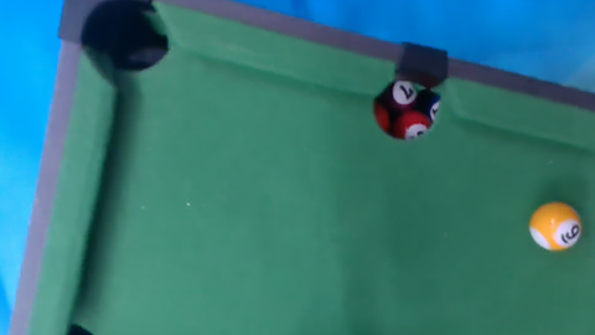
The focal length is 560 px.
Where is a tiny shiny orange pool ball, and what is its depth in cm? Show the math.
Pixel: (555, 223)
Endpoints: (555, 202), (555, 250)
Apparent span = 250 - 202 = 48 px
Actual span ~ 2.5 cm
Distance = focal length * actual span / apparent span = 560 * 2.5 / 48 = 29.2 cm
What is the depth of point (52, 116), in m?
0.272
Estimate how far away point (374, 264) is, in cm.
31.2
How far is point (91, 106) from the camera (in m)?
0.272
